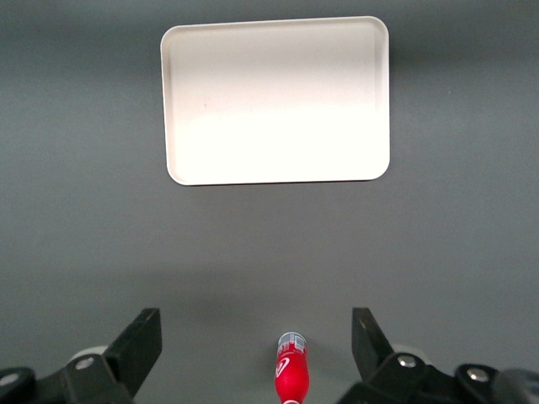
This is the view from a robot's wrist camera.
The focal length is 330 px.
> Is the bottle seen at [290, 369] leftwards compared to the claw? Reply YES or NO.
NO
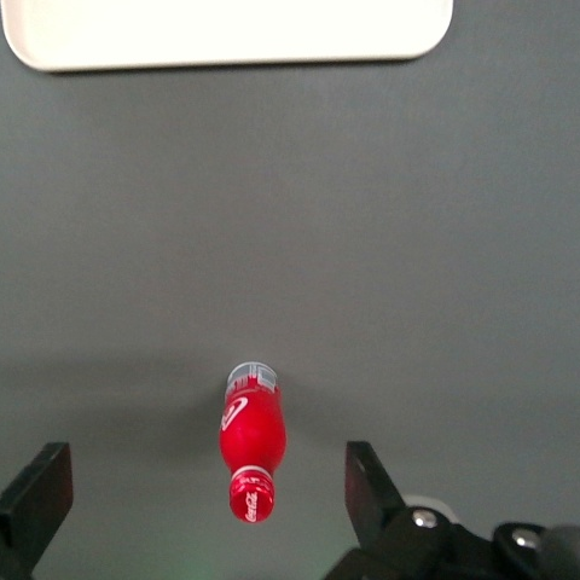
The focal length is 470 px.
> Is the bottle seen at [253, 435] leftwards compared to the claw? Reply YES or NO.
NO
